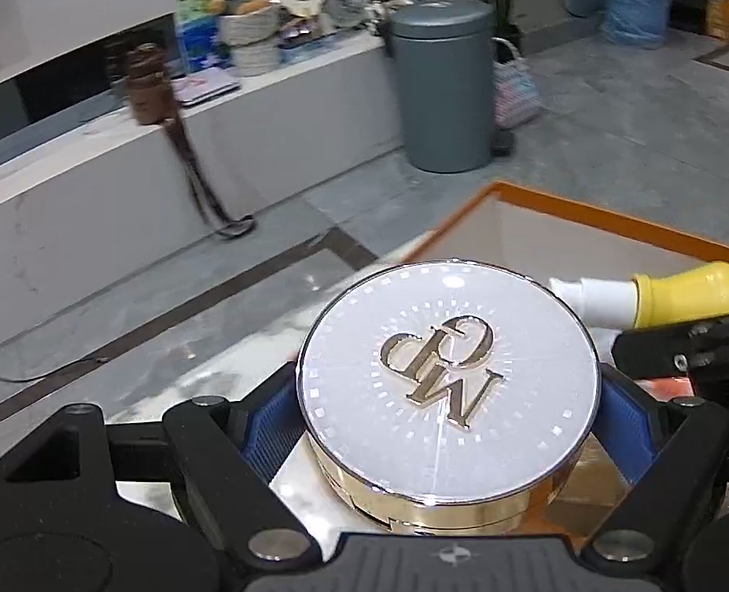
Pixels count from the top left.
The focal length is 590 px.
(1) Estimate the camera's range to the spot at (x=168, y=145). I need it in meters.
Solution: 1.21 m
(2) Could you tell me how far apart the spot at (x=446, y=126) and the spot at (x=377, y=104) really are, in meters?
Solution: 0.21 m
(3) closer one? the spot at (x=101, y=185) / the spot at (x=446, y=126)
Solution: the spot at (x=101, y=185)
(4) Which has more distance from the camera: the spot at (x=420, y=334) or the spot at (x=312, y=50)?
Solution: the spot at (x=312, y=50)
